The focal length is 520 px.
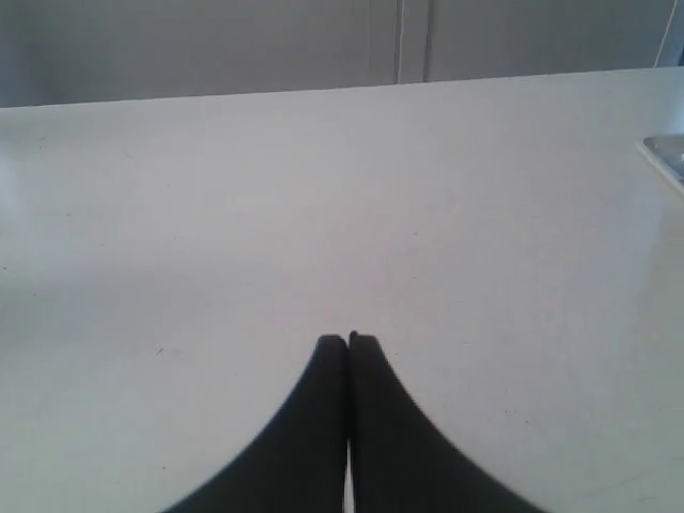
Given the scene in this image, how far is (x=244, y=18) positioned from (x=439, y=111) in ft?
1.42

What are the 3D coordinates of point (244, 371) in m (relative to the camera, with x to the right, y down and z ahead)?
(-0.057, 0.083, 0.315)

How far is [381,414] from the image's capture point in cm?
8.3

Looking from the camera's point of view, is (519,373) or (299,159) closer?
(519,373)

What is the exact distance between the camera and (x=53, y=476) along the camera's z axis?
263 millimetres

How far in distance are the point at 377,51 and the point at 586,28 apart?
424 mm

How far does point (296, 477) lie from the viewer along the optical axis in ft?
0.22

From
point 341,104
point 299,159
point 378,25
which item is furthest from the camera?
point 378,25

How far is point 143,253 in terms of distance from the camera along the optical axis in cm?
41.6

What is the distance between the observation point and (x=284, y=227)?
0.44m

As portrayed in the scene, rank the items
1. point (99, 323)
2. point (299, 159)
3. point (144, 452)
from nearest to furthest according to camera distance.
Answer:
point (144, 452) → point (99, 323) → point (299, 159)

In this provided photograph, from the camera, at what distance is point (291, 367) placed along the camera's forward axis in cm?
31.6

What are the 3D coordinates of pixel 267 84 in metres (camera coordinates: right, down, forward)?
(-0.135, -0.275, 0.979)

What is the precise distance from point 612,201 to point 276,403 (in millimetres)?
353

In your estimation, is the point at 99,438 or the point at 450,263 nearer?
the point at 99,438

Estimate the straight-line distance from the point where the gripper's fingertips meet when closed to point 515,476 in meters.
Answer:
0.18

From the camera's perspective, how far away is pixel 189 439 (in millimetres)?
278

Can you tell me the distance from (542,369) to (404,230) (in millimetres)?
164

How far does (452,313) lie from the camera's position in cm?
35.2

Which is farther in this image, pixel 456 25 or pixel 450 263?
pixel 456 25

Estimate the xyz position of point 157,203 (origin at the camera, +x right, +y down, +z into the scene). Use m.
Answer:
(-0.167, -0.027, 0.483)

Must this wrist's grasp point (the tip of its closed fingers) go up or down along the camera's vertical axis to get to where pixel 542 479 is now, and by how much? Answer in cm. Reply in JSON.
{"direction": "down", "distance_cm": 8.7}

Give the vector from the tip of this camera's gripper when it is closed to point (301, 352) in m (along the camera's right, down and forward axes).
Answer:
(-0.025, 0.042, 0.206)

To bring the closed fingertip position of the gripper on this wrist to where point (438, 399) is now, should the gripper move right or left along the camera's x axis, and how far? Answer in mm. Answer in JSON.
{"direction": "right", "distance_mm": 53}

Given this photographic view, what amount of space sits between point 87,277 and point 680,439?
15.25 inches

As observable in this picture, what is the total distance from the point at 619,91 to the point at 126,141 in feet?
2.10

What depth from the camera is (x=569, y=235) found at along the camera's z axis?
42.8 cm
